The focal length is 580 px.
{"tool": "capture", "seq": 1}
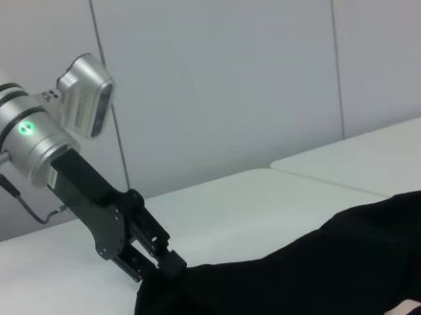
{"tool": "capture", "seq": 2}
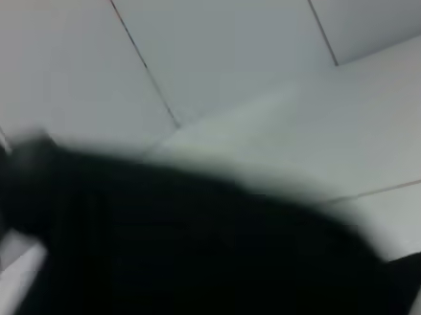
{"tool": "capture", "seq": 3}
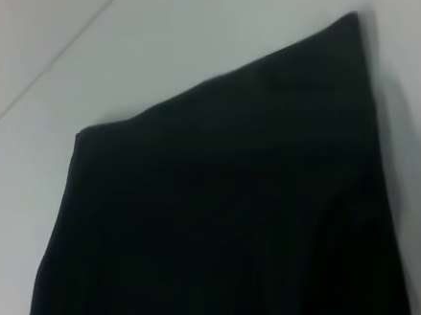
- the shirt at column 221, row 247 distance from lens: 30.3cm.
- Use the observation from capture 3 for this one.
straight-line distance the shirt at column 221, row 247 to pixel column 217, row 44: 12.0cm.
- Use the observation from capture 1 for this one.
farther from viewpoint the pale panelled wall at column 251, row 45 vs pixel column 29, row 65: The pale panelled wall at column 251, row 45.
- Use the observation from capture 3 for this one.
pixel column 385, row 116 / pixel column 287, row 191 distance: 5.6cm.
